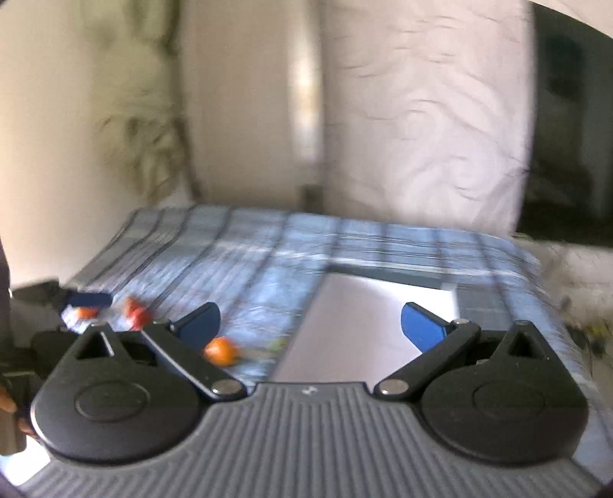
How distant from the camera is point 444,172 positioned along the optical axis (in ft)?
1.932

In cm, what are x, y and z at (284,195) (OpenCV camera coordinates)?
(-6.4, -9.8, 68.1)

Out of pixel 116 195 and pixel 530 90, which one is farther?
pixel 116 195

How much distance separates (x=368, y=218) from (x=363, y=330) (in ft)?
1.359

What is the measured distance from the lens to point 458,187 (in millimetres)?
593

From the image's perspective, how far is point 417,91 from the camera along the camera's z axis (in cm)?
52.5

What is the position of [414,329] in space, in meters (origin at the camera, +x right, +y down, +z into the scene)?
(0.046, 0.042, 0.117)

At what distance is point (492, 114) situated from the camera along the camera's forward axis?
491 mm

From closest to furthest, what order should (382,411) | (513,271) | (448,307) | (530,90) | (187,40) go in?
(382,411) → (448,307) → (513,271) → (530,90) → (187,40)

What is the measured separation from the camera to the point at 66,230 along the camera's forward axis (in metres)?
0.508

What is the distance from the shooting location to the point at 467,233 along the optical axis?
0.501 meters

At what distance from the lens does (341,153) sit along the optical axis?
2.106ft

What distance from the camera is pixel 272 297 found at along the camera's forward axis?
0.394 m

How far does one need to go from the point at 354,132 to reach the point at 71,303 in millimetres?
611

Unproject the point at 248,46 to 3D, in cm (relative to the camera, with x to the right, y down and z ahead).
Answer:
(-14.2, -42.8, 53.2)

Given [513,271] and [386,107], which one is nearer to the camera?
[513,271]

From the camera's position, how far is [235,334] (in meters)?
0.331

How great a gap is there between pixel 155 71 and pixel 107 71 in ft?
0.438

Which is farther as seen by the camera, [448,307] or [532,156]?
[532,156]

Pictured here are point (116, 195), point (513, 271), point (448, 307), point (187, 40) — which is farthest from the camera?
point (116, 195)

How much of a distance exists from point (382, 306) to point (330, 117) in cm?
44.3

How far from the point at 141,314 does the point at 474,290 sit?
18.47 inches

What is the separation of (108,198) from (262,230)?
45.7 cm
